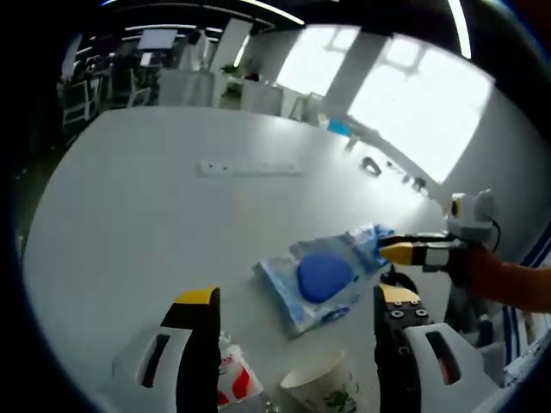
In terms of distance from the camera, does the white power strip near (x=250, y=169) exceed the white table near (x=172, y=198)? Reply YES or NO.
YES

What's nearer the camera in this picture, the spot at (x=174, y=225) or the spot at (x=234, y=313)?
I'd say the spot at (x=234, y=313).

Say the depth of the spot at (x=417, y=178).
1.377 m from the camera.

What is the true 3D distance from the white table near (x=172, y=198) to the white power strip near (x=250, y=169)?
It's about 0.209 m.

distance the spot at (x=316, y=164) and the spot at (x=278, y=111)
I get 1.206 m.

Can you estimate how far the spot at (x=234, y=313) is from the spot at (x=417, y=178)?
It's about 1.764 m.

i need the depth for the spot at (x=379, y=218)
It's about 0.517 m away.

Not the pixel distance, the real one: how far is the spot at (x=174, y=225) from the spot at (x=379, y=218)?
Somewhere around 0.528 m.

